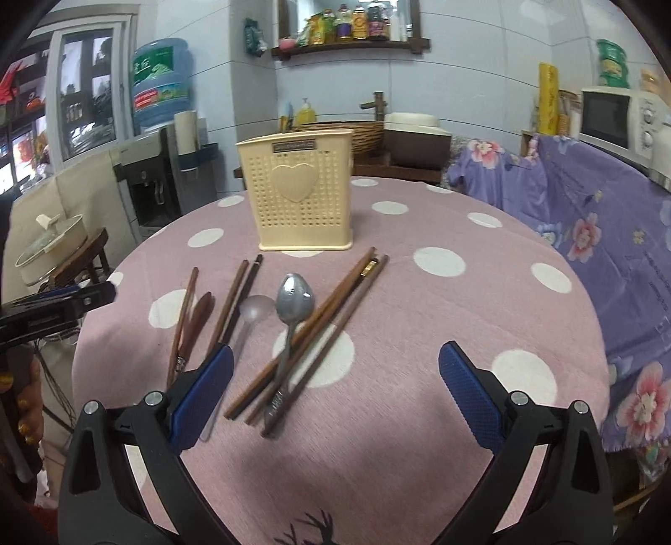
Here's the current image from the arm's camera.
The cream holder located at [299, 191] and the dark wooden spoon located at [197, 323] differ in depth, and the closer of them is the dark wooden spoon.
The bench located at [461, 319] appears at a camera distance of 23 cm.
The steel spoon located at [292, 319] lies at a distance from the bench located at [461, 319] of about 16 cm.
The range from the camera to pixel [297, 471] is 12 cm.
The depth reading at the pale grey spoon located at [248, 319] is 24 cm.
